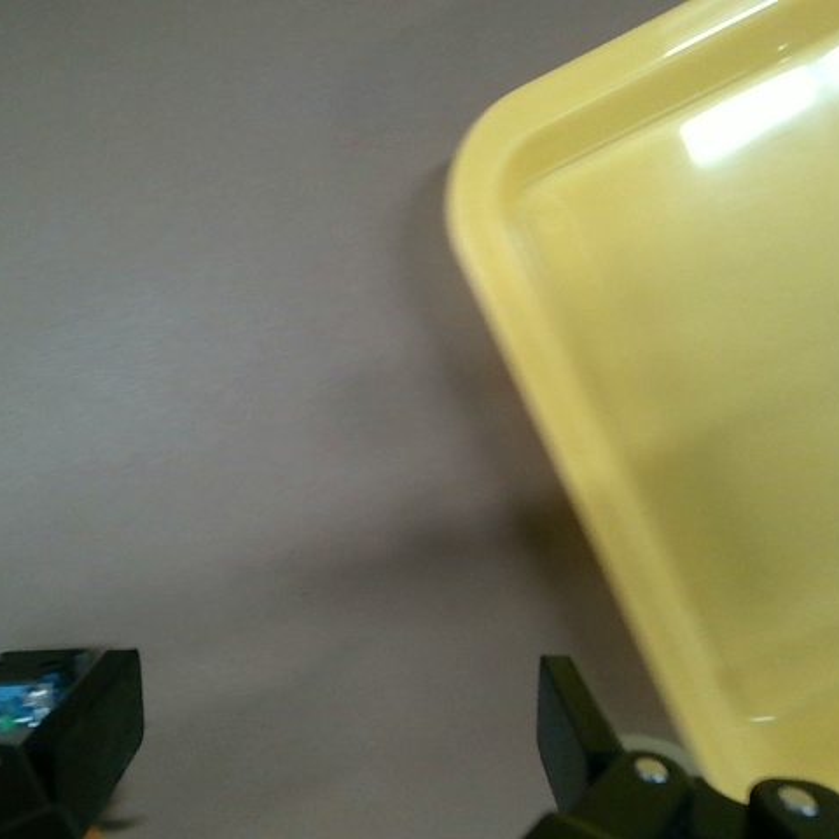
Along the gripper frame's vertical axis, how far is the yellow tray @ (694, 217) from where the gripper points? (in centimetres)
12.2 cm up.

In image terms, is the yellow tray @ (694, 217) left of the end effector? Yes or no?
No.

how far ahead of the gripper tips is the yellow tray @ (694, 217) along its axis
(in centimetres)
8.5 cm.

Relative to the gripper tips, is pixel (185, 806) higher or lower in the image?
Lower.

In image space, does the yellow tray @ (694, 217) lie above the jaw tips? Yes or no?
Yes.

